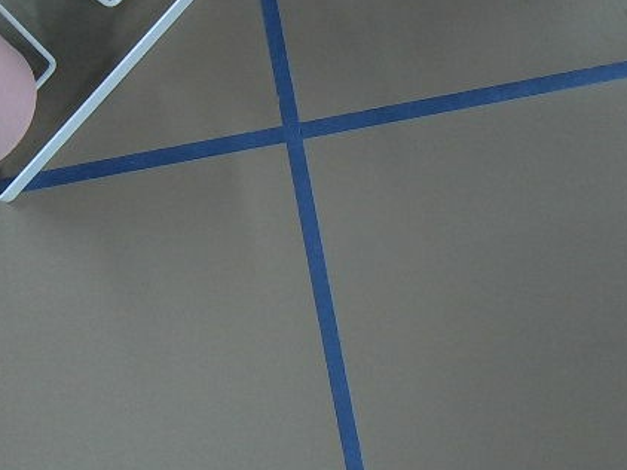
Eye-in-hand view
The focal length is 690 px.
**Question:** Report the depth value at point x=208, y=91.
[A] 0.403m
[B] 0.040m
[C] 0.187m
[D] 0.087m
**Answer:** A

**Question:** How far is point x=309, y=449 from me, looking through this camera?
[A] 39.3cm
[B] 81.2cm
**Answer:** A

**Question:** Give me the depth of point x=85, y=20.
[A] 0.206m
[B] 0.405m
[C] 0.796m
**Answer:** B

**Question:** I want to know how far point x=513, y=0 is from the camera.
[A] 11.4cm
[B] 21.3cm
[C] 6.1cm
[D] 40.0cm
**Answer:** D

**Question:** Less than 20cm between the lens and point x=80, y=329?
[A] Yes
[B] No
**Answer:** B

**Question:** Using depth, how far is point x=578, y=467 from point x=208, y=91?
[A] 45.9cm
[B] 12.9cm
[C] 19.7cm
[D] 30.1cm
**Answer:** D

